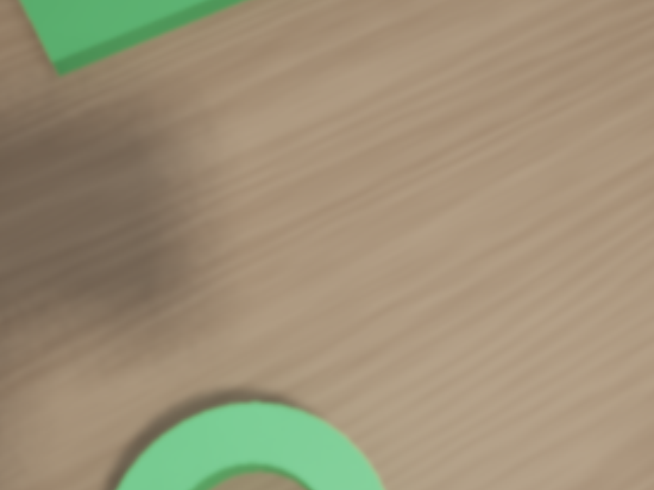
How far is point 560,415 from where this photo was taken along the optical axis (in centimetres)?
17.6

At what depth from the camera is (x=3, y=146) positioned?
19.8 cm

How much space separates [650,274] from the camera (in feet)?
0.617

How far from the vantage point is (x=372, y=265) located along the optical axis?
0.188 meters

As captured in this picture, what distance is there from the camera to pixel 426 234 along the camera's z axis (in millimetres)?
191

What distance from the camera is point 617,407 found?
17.7 cm

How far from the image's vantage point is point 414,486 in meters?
0.170

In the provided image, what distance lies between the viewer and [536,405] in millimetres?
177

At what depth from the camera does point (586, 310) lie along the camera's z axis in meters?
0.185
